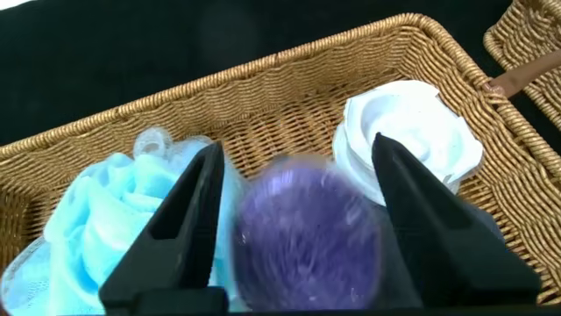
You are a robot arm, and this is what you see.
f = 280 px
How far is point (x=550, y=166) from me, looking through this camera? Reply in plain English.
The estimated depth of point (x=550, y=166) from the camera is 17.5 centimetres.
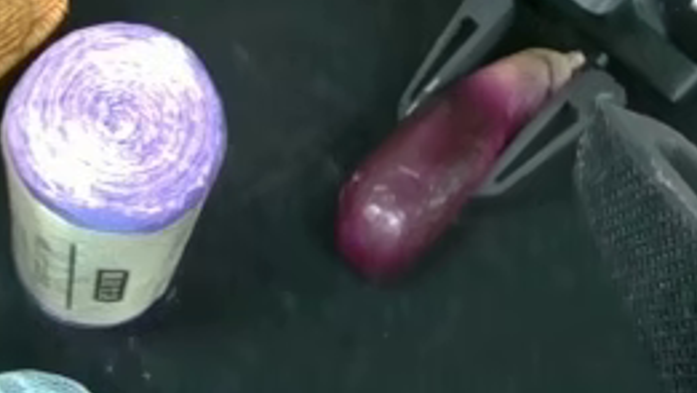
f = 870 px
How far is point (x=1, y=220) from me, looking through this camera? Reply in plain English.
The estimated depth of point (x=1, y=220) from the camera is 32.1 centimetres.
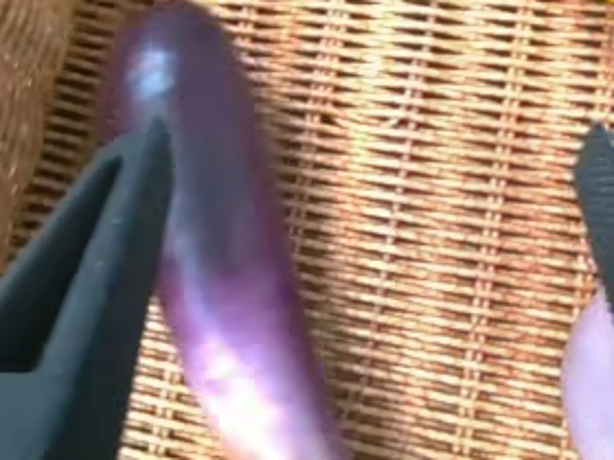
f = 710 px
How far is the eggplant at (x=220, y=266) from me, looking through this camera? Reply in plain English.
The estimated depth of the eggplant at (x=220, y=266) from the camera is 18.9 centimetres.
